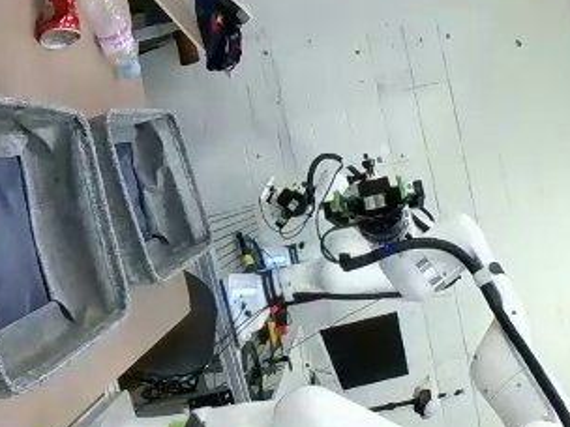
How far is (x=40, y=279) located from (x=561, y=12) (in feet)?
11.070

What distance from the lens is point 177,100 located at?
145.62 inches

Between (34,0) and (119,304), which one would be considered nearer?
(119,304)

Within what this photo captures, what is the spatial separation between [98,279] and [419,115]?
117.08 inches

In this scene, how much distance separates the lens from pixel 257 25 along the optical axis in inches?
140.82

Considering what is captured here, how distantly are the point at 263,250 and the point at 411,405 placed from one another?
3.849 ft

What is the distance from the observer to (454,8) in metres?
3.421

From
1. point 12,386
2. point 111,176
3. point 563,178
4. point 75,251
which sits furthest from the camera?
point 563,178

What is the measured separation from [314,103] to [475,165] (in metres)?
0.905

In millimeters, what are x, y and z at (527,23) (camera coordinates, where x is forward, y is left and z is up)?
(3373, -1268, 1029)

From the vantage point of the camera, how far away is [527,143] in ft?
11.194

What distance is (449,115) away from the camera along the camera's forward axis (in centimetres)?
346.0

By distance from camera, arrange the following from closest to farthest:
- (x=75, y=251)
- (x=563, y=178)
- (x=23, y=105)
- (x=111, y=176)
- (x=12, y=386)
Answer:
(x=12, y=386)
(x=23, y=105)
(x=75, y=251)
(x=111, y=176)
(x=563, y=178)

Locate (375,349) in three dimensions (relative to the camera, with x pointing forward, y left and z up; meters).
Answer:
(2.959, -0.399, -0.601)

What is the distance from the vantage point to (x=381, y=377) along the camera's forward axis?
3055mm

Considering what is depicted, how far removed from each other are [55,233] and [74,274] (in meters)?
0.048

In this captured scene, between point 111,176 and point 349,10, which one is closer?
point 111,176

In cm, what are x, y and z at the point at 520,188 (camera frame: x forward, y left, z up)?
(343.1, -122.9, 14.2)

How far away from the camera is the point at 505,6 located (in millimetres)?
3383

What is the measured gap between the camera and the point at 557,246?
3.417 m

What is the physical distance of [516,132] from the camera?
3417 millimetres

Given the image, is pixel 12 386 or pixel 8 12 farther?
pixel 8 12

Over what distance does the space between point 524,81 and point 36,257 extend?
3198 mm
